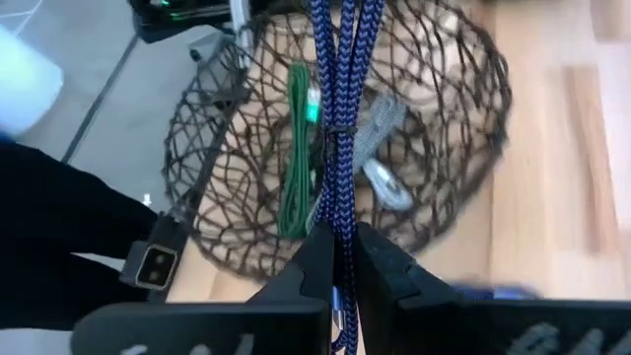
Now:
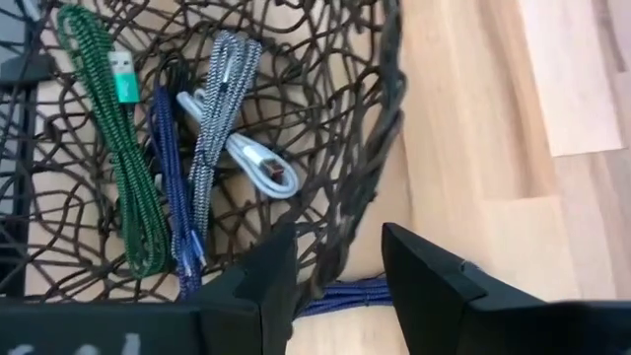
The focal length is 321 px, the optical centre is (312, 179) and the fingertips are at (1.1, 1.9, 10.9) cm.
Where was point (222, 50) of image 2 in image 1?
[380, 105]
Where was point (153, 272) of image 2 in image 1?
[291, 235]
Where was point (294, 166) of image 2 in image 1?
[406, 191]
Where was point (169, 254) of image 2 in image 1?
[304, 227]
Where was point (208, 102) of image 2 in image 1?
[363, 134]
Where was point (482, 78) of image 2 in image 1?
[564, 158]
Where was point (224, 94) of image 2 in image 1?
[375, 132]
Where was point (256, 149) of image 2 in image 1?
[385, 172]
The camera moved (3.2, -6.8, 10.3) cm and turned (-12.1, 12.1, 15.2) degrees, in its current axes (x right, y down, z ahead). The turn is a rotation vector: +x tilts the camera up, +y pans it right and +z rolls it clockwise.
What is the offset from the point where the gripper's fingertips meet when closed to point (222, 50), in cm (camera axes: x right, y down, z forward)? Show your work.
Same point in image 1: (380, 105)
Lens distortion: small
Corrected for the turn = (380, 105) rotated by (12.1, -12.1, -15.2) degrees = (282, 24)
Shift in x = 282 − 222 = 60 px
Pixels from centre = 282 − 312 = -30 px
Depth = (focal length × move right − pixels from centre × move ahead) / shift = (321 × 3.2 − (-30) × 10.3) / 60 = (1027.2 − (-309)) / 60 = 1336.2 / 60 = 22.3 cm
Right of the camera = (x − centre x) × depth / focal length = (222 − 312) × 22.3 / 321 = -6.3 cm
Down from the camera = (y − centre y) × depth / focal length = (50 − 179) × 22.3 / 321 = -9.0 cm
Offset = (right, down, depth) − fingertips = (-6.3, -9.0, 22.3) − (1.1, 1.9, 10.9) = (-7.4, -10.9, 11.4) cm
Between the fingers? no
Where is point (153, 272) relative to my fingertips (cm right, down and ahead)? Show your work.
Same point in image 1: (291, 235)
Lens distortion: small
Corrected for the turn = (291, 235) rotated by (12.1, -12.1, -15.2) degrees = (229, 181)
Shift in y = 181 − 272 = -91 px
Pixels from centre = 181 − 179 = 2 px
Depth = (focal length × move down − pixels from centre × move ahead) / shift = (321 × (-6.8) − 2 × 10.3) / (-91) = (-2182.8 − 20.6) / (-91) = -2203.4 / (-91) = 24.2 cm
Right of the camera = (x − centre x) × depth / focal length = (153 − 312) × 24.2 / 321 = -12.0 cm
Down from the camera = (y − centre y) × depth / focal length = (272 − 179) × 24.2 / 321 = 7.0 cm
Offset = (right, down, depth) − fingertips = (-12.0, 7.0, 24.2) − (1.1, 1.9, 10.9) = (-13.1, 5.1, 13.3) cm
Between the fingers? no
